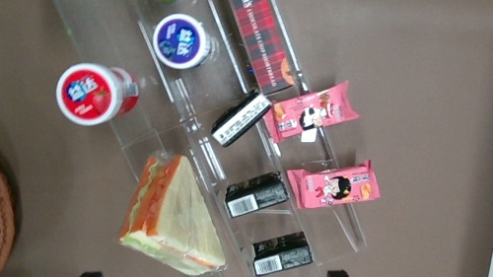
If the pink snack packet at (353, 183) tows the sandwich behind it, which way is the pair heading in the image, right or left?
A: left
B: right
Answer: B
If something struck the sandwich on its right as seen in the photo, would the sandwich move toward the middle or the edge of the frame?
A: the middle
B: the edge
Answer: B
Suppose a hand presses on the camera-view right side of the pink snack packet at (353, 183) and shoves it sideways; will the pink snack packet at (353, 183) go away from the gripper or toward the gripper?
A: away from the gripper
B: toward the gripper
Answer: B
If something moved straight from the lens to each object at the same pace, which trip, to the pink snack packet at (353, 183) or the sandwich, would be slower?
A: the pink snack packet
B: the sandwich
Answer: A
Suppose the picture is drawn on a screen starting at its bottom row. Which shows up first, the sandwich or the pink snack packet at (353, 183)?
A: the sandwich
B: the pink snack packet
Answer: A
